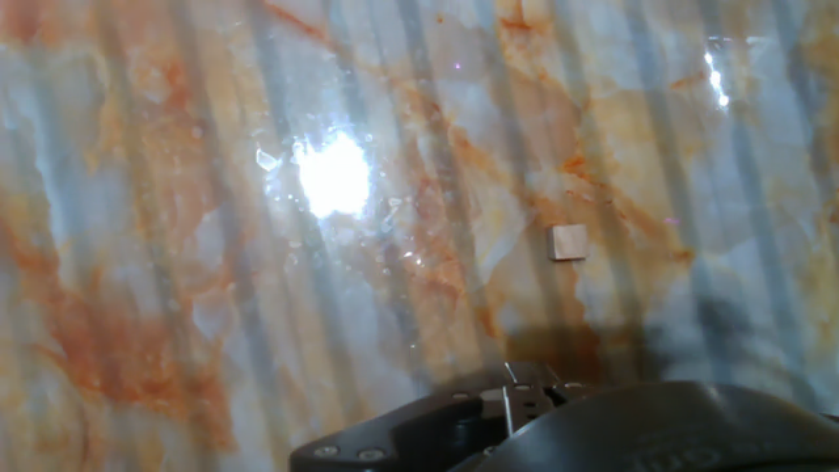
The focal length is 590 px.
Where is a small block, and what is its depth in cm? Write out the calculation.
Position in the image: (566, 236)
Endpoints: (548, 242), (587, 242)
Span in the image = 587 - 548 = 39 px
Actual span ≈ 2.3 cm
Depth = focal length · actual span / span in the image = 590 · 2.3 / 39 = 34.8 cm
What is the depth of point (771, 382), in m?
0.367
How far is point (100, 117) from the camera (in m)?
0.360
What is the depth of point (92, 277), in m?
0.359
